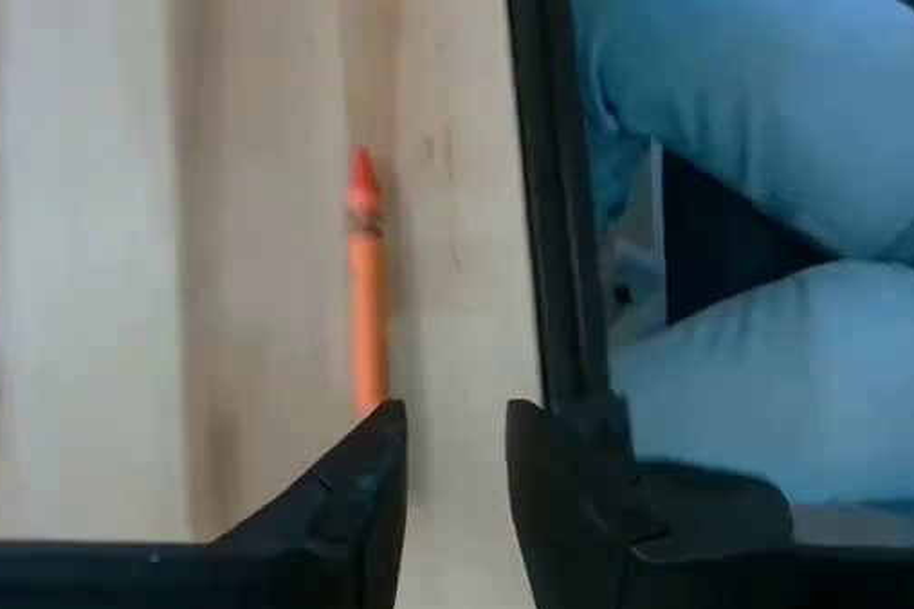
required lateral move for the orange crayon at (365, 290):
Left
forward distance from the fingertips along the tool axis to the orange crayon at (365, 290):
1.7 in
